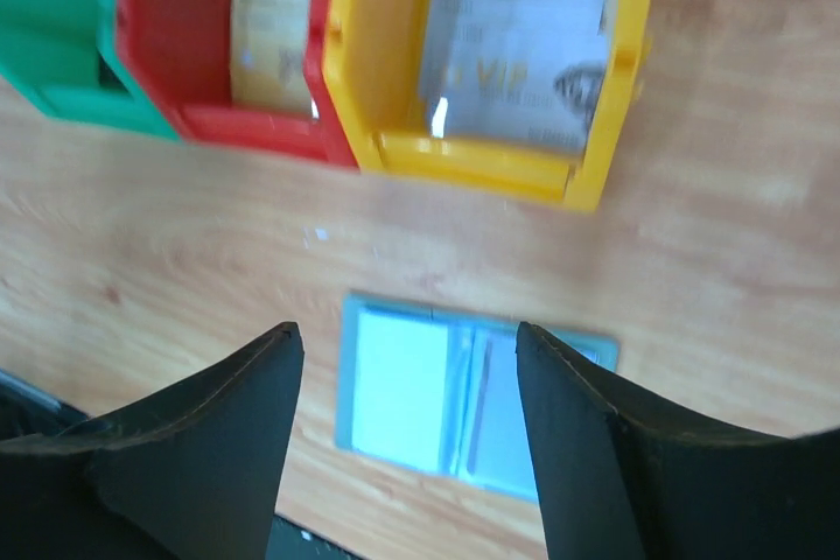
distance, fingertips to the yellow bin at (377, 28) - 6 in
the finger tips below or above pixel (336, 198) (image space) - below
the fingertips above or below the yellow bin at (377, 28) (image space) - below
